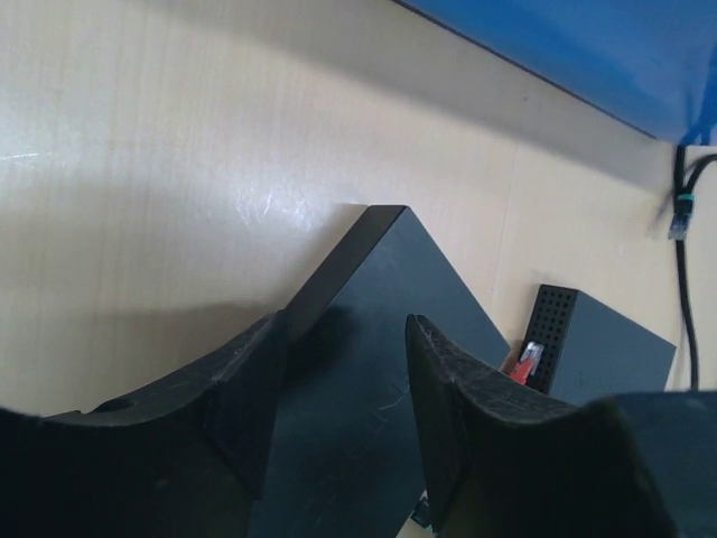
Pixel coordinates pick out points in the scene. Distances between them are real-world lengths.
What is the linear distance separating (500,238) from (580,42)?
9.8cm

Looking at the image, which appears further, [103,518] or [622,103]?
[622,103]

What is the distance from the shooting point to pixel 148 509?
0.203 ft

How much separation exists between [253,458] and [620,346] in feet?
0.851

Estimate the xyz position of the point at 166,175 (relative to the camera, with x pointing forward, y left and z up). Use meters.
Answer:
(0.140, 0.063, 0.032)

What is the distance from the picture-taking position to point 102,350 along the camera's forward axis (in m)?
0.136

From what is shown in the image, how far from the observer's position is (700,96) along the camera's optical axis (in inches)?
8.50

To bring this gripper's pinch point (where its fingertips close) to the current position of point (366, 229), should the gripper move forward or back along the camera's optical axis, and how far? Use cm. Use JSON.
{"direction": "forward", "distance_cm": 2.3}

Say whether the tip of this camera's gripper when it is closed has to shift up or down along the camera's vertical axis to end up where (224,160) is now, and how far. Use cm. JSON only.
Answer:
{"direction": "up", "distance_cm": 5.6}

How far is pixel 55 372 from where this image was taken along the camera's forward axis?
0.425 ft

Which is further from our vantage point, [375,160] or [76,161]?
[375,160]

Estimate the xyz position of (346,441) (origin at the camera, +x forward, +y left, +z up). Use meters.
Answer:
(0.161, 0.005, -0.061)

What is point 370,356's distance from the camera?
162 millimetres

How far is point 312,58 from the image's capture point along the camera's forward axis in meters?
0.164

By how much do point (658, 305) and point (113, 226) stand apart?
0.402 metres

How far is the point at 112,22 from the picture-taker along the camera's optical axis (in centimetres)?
12.7

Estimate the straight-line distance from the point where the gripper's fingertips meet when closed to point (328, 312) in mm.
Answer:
6

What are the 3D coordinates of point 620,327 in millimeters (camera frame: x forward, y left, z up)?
(278, -165, -34)

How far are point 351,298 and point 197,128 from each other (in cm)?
7.7

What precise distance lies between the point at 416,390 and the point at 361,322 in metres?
0.038

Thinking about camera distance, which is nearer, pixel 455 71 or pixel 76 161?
pixel 76 161

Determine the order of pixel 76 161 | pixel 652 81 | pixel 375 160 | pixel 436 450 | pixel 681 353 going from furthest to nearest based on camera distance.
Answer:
1. pixel 681 353
2. pixel 652 81
3. pixel 375 160
4. pixel 76 161
5. pixel 436 450

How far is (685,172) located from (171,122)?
387 mm

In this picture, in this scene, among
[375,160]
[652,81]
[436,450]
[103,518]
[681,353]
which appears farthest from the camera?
[681,353]

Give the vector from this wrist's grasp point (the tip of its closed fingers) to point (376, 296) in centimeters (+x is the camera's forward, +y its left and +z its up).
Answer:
(1.2, -1.1, 0.8)

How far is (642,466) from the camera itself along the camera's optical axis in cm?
3.1

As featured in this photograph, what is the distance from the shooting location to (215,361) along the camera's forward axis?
0.327 ft
